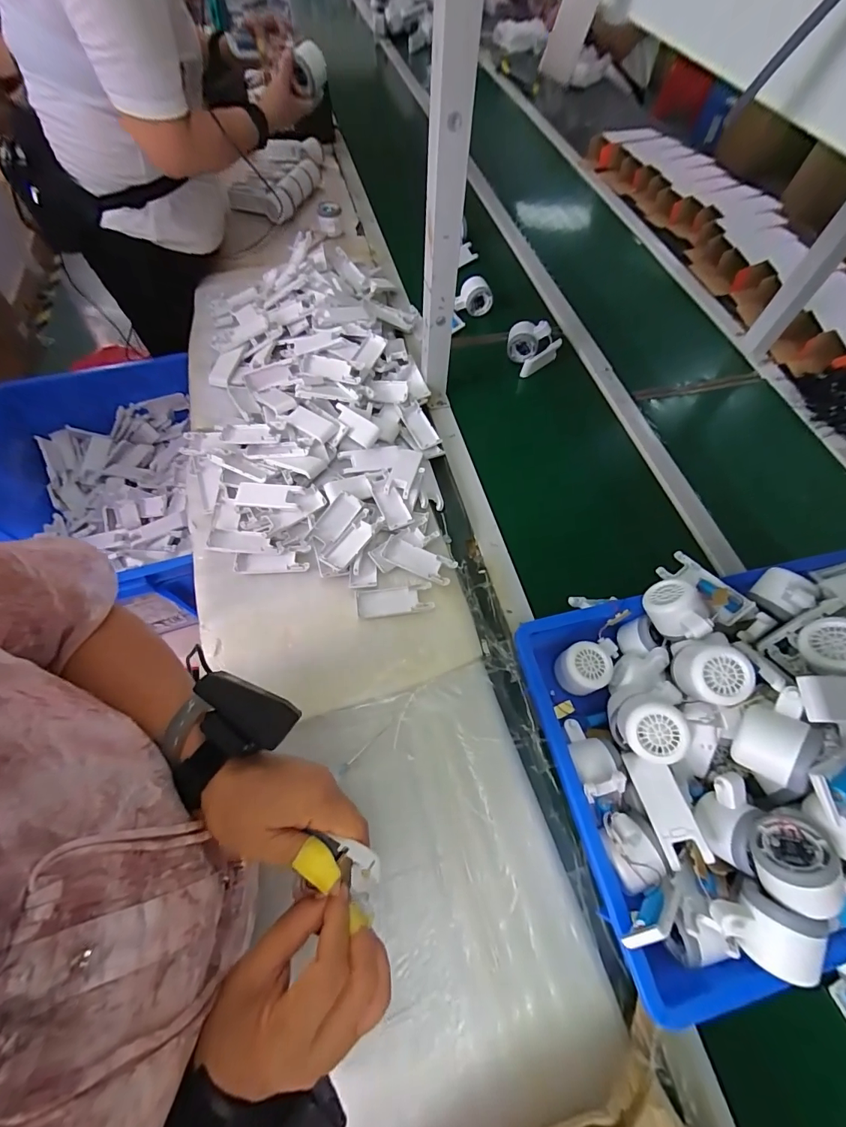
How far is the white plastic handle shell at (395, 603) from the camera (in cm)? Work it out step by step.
Edges: (356, 609), (434, 602)
True size ≈ 10.7 cm
Apparent size = √((434 − 356)² + (609 − 602)²) = 78 px
Focal length ≈ 430 px
Depth = focal length × true size / apparent size = 430 × 10.7 / 78 = 59.0 cm
